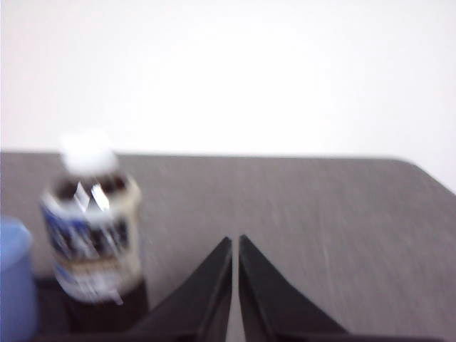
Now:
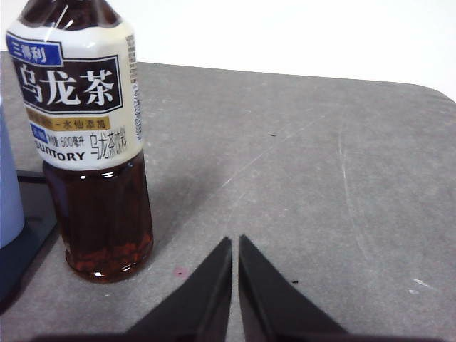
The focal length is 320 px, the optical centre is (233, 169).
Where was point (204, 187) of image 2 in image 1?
hidden
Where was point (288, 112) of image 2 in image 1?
[276, 197]
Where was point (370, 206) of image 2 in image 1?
[350, 295]
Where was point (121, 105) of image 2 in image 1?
[129, 250]
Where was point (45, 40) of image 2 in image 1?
[75, 217]
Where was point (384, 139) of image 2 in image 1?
[363, 220]
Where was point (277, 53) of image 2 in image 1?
[264, 139]
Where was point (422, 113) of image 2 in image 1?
[398, 190]
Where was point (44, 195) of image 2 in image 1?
[58, 303]
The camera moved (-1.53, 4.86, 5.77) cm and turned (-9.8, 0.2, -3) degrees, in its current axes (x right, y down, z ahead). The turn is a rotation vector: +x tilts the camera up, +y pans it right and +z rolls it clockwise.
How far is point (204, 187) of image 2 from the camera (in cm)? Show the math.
Same point in image 1: hidden, so can't triangulate
Estimated depth ≈ 34.2 cm
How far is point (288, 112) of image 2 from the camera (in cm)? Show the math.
Same point in image 1: (276, 197)
Lens distortion: small
Without the rotation = (276, 197) rotated by (9.8, -0.2, 3) degrees = (275, 144)
Disparity in y = 144 − 112 = 32 px
Pixels from centre = 144 − 169 = -25 px
Depth = (focal length × move down − pixels from centre × move ahead) / disparity = (320 × 4.86 − (-25) × 5.77) / 32 = (1555.2 − (-144.25)) / 32 = 1699.45 / 32 = 53.1 cm
